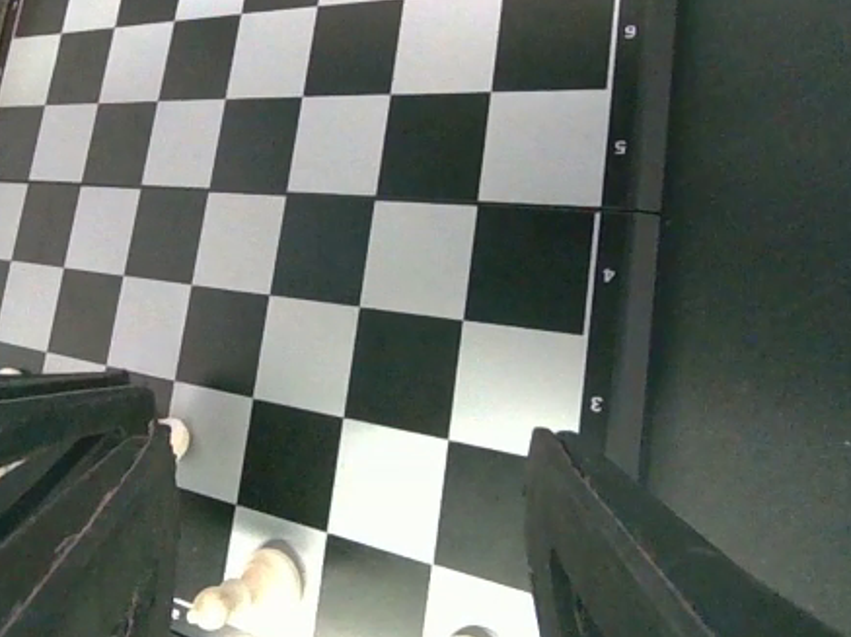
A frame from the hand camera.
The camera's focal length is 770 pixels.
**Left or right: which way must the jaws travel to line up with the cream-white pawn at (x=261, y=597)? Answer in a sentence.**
Measured against the claw, the cream-white pawn at (x=261, y=597) lies left.

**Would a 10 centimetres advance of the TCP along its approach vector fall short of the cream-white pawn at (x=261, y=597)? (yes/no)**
No.

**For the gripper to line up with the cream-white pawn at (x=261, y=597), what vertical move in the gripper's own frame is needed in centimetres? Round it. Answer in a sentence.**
Looking through the wrist camera, the vertical separation between the gripper's forward line and the cream-white pawn at (x=261, y=597) is 11 centimetres down.

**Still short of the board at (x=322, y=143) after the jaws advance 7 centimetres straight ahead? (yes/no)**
Yes.

